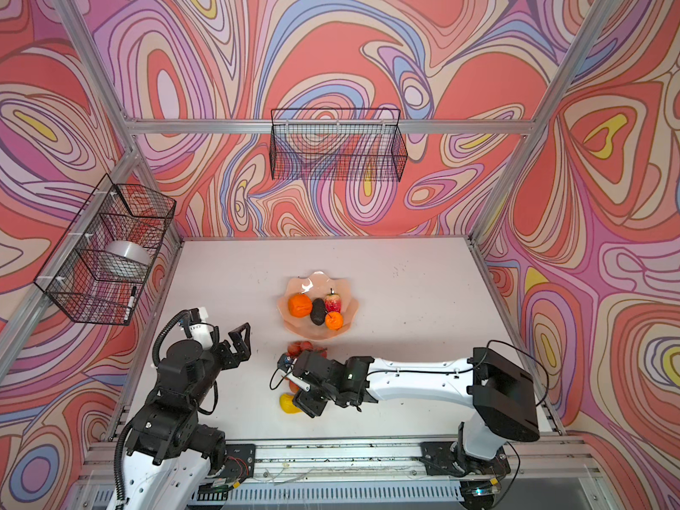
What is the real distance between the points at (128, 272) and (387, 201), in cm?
87.2
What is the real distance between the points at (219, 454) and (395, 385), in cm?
41.2
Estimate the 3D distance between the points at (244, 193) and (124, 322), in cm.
60.6
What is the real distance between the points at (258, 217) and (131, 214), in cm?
43.5
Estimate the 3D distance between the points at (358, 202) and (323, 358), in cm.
71.1
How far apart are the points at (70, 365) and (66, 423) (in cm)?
12.5
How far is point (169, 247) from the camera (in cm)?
123.2
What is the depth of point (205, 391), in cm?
56.0
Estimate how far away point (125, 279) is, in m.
0.766
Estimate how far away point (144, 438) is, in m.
0.471
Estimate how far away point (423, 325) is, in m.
1.001
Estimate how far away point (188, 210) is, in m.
1.175
